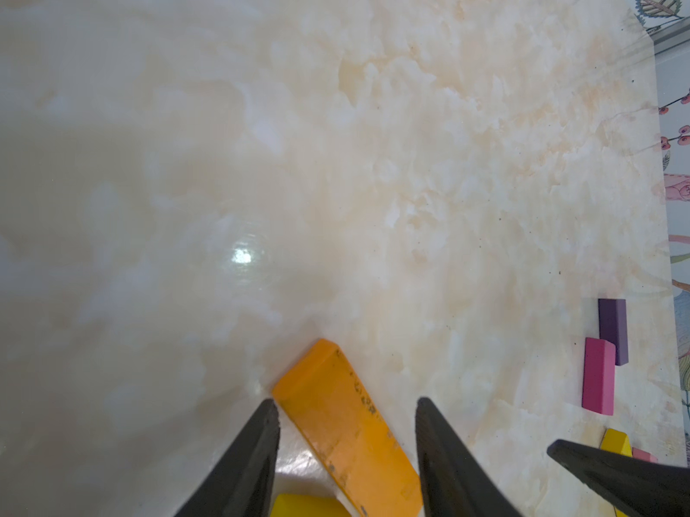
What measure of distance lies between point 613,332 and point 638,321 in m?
0.137

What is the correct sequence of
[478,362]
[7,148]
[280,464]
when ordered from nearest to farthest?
[7,148] → [280,464] → [478,362]

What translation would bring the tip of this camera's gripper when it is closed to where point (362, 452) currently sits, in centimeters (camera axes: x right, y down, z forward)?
(0.5, 1.7, 1.0)

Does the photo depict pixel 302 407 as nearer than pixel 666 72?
Yes

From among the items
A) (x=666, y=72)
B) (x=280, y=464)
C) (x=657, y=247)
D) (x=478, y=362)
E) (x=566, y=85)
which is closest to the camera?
(x=280, y=464)

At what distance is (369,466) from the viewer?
10.8 cm

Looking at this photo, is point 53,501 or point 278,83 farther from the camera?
point 278,83

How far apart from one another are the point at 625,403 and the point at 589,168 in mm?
251

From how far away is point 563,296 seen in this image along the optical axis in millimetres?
252

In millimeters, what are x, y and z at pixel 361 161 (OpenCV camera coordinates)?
(8, -44, 139)

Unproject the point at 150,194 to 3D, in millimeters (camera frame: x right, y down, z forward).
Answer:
(-62, -19, 93)

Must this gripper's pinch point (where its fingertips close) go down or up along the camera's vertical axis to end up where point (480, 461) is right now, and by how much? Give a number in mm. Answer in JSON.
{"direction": "down", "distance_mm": 68}

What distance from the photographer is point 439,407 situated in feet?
0.528

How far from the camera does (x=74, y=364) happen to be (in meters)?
0.083

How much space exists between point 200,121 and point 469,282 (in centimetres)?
16.3

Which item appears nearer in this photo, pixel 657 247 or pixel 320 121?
pixel 320 121

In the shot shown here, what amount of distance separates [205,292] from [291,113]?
0.075m

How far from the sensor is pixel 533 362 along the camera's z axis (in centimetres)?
21.8

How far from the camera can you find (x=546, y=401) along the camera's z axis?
22.7cm

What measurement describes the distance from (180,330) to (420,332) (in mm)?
112

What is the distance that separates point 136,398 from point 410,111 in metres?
0.168

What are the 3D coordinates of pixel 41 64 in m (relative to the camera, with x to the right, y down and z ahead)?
(-0.085, -0.051, 0.081)

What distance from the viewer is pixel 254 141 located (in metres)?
0.112

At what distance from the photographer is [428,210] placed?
163mm

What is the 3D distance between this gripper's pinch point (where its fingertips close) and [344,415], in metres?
0.009

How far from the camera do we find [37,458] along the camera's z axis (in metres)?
0.078

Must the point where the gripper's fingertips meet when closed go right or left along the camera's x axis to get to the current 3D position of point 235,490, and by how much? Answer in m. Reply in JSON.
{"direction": "left", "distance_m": 0.025}
